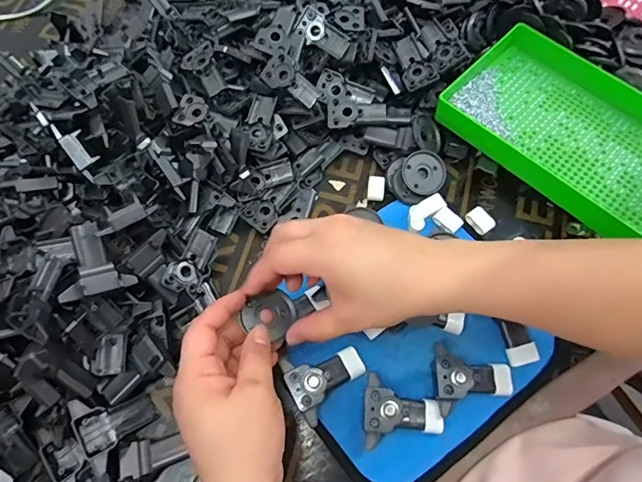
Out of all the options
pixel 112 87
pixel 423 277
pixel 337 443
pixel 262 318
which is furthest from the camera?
pixel 112 87

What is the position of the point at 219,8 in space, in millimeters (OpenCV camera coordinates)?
(-108, -246, 479)

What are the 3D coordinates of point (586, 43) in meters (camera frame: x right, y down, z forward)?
(0.274, -0.204, 0.467)

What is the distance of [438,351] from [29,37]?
600 mm

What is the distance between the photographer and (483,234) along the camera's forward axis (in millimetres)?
439

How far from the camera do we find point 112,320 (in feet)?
1.250

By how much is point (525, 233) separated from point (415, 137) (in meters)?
0.143

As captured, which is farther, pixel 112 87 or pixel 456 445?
pixel 112 87

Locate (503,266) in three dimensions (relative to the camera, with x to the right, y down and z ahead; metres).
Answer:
(0.116, 0.016, 0.287)

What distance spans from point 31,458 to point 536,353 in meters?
0.420

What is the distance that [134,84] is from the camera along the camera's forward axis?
16.54 inches

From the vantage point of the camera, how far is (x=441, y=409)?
1.197ft

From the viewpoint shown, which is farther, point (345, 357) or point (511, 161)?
point (511, 161)

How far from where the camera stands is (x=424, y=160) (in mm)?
445

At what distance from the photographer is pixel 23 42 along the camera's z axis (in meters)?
0.555

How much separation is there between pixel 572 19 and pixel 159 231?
46.9cm

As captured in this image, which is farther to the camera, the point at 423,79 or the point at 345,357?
the point at 423,79

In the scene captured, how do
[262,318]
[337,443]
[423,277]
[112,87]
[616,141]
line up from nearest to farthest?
[423,277] < [262,318] < [337,443] < [112,87] < [616,141]

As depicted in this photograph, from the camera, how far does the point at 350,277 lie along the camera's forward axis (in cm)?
27.5

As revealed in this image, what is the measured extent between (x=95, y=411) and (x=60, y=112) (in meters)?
0.257

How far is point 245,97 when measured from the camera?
45.0 centimetres

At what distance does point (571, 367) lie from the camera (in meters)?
0.386

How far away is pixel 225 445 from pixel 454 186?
13.09 inches
